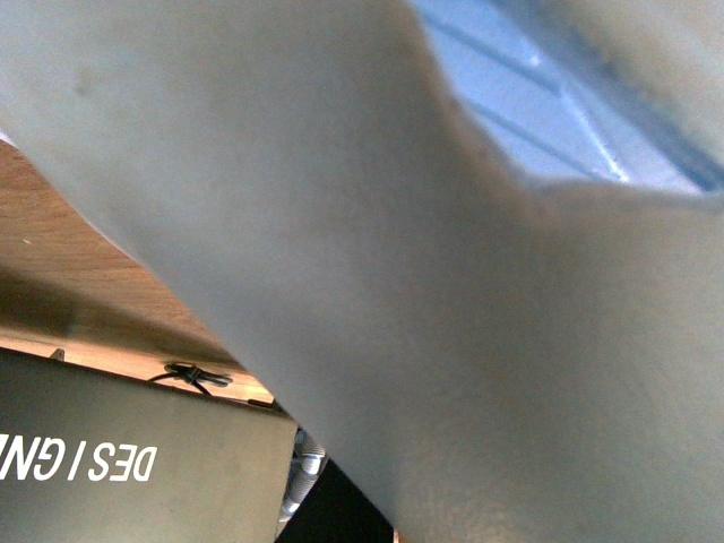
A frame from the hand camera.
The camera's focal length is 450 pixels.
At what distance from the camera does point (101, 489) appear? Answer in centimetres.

25 centimetres

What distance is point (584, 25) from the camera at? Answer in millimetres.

105 millimetres

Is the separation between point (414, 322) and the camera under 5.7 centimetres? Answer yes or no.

no

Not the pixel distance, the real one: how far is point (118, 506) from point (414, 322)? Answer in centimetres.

25 centimetres

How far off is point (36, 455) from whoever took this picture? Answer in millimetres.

225 millimetres

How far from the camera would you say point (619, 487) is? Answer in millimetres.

97 millimetres

